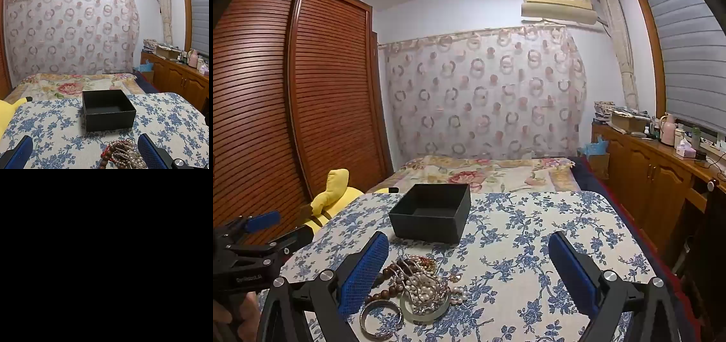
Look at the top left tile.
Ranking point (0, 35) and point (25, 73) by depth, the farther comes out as point (25, 73).
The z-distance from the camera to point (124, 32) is 217 centimeters.
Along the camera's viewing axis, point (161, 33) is 227 centimeters out.
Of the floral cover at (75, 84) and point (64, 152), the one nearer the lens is point (64, 152).
